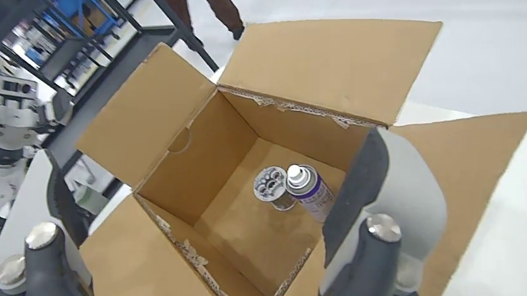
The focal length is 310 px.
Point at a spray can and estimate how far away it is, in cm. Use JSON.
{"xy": [305, 184], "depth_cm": 37.0}
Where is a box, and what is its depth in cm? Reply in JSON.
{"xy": [193, 254], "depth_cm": 36.6}
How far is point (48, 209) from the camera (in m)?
0.087
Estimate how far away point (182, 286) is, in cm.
32.1
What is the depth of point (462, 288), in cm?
31.3
